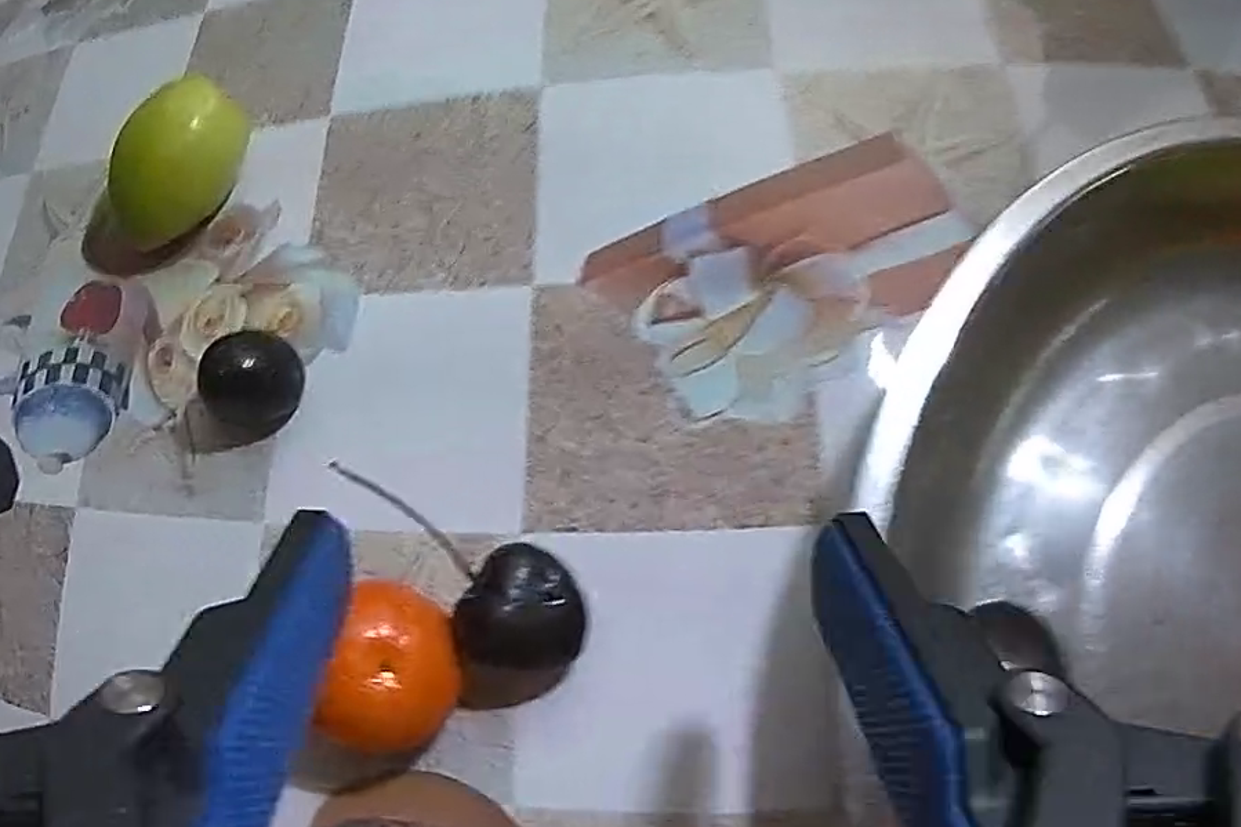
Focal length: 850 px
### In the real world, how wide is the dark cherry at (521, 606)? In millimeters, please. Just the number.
27

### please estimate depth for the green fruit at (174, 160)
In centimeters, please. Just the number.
21.8

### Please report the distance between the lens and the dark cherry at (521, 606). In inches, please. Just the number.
6.3

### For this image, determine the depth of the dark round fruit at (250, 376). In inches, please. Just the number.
7.6

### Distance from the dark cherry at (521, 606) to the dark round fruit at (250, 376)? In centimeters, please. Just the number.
8.7

